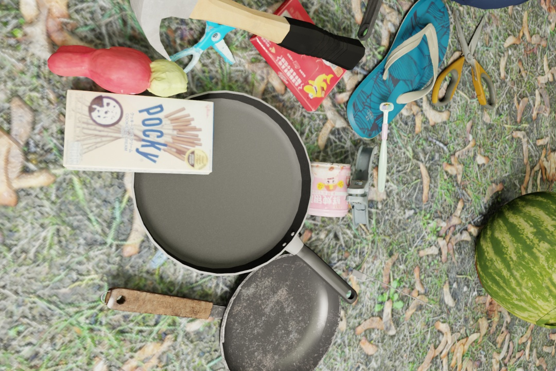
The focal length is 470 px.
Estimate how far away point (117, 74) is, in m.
0.471
